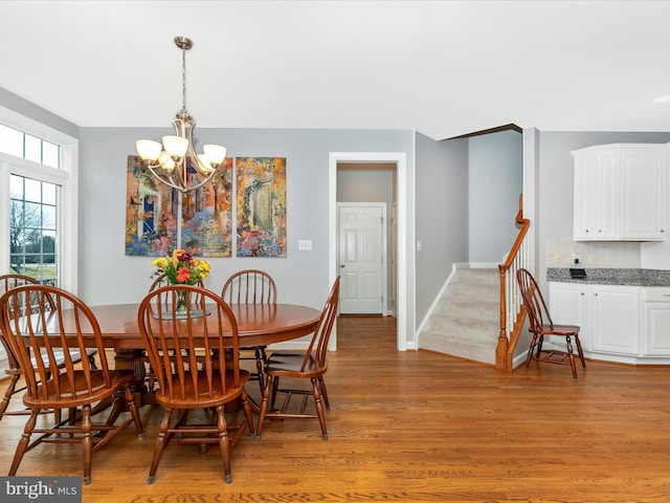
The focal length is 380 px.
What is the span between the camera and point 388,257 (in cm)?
648

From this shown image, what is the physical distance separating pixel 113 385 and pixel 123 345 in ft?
0.67

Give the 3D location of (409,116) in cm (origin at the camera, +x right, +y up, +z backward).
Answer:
(74, 134, -381)

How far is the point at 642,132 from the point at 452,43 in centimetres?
308

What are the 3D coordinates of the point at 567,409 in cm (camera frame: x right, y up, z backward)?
(159, -108, -262)

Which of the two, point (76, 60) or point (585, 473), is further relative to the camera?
point (76, 60)

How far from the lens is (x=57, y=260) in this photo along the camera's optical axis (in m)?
3.97

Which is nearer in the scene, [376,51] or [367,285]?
[376,51]

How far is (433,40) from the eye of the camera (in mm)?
2434

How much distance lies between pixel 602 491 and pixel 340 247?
16.4 ft

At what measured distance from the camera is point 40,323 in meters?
2.12

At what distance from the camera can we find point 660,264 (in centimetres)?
396

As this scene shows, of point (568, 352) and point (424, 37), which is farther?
point (568, 352)

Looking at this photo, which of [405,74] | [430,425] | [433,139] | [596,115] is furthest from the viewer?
[433,139]

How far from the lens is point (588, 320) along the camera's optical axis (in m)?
3.78

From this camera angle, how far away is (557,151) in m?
4.14

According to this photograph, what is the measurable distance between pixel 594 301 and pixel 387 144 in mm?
2608

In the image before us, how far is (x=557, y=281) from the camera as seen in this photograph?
158 inches

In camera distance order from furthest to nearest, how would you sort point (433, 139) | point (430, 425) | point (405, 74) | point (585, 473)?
point (433, 139)
point (405, 74)
point (430, 425)
point (585, 473)

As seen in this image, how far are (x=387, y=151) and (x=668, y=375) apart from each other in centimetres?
333

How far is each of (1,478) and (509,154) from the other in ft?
18.9

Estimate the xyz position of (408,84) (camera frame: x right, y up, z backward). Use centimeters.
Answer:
(59, 134, -308)

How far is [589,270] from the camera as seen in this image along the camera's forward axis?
4.05 meters
